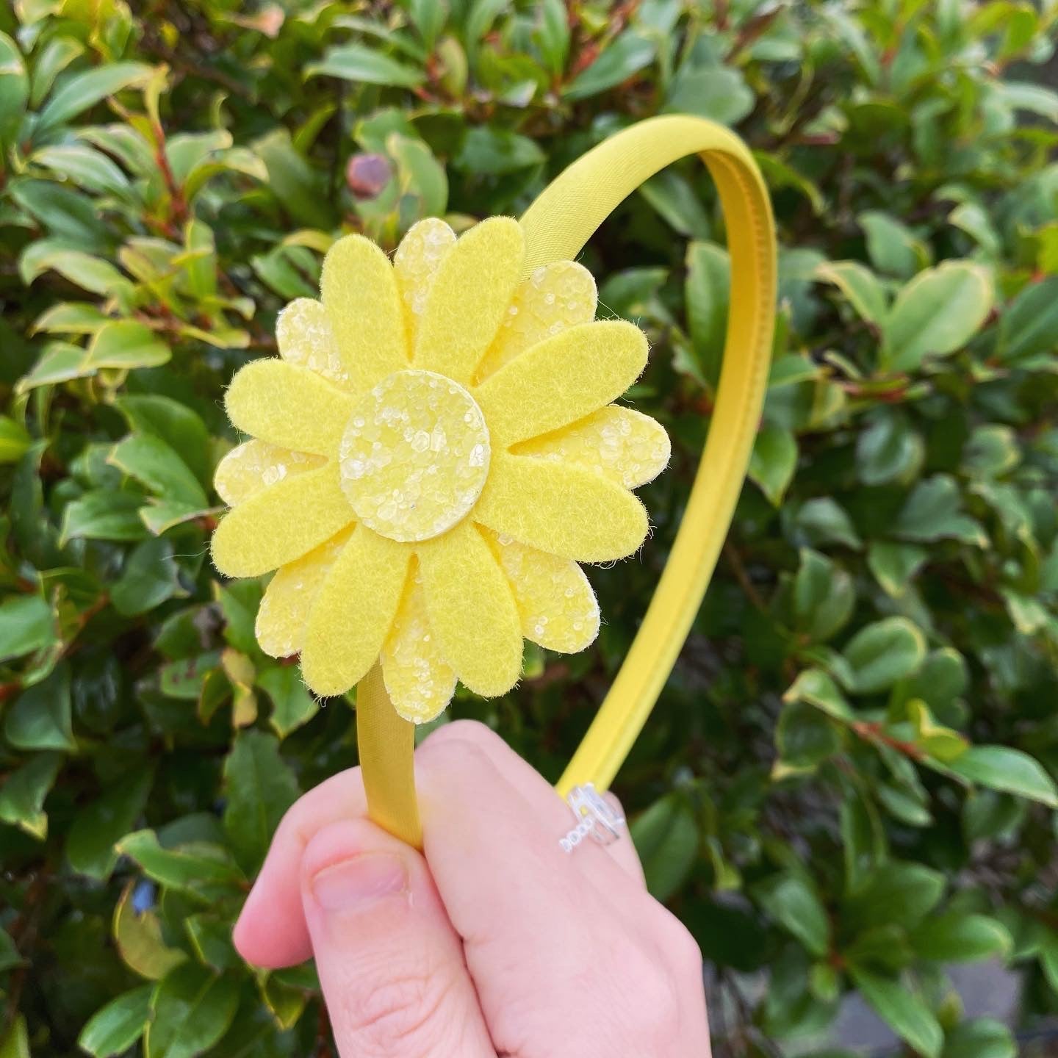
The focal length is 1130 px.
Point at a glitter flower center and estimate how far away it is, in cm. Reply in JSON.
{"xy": [415, 456], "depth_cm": 17.8}
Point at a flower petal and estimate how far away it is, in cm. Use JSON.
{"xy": [472, 610], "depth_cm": 17.9}
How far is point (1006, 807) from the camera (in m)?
0.329
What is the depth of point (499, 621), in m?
0.178
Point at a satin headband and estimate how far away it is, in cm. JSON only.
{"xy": [473, 454], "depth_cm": 17.7}
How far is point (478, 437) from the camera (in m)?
0.178
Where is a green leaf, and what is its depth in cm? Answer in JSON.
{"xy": [708, 305], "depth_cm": 30.2}
